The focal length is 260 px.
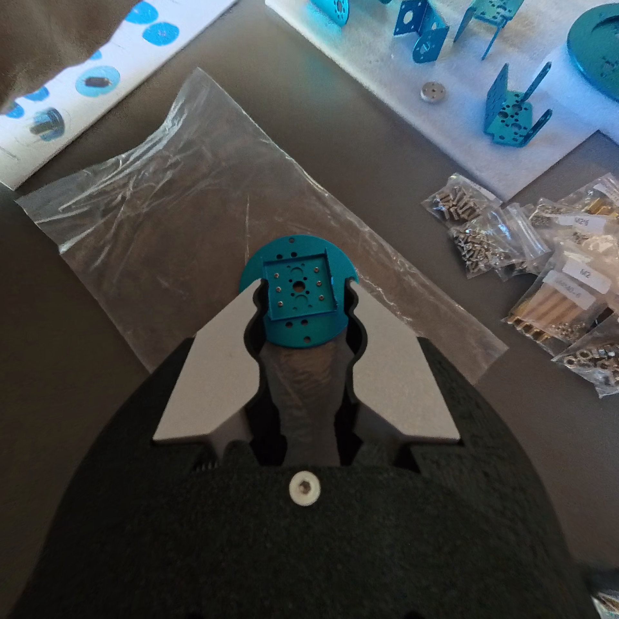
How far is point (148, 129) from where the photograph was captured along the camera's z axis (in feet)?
0.722

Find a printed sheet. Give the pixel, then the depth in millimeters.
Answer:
(100,77), 238 millimeters

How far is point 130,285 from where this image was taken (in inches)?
7.06

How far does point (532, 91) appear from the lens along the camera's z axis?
211 mm

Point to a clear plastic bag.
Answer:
[187,201]

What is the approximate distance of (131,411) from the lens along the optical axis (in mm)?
68

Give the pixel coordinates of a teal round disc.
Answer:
(329, 264)

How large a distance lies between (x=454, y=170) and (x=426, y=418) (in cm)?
21.2

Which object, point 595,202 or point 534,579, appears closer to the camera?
point 534,579

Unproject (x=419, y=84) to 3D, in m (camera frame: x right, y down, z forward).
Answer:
(0.096, -0.197, 0.227)

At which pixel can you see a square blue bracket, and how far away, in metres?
(298, 288), 0.175 metres

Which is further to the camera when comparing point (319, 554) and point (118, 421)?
point (118, 421)

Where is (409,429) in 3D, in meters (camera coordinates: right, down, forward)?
(0.025, 0.030, 0.064)

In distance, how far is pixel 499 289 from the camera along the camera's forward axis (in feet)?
0.575

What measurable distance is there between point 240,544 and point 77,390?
6.92 inches

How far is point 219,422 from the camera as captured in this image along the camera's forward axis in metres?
0.065

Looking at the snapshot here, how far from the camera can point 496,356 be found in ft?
0.533

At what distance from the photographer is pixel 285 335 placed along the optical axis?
163mm

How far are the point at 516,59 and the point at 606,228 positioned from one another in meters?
0.183

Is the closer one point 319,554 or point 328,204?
point 319,554

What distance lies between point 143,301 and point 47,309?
6.4 cm
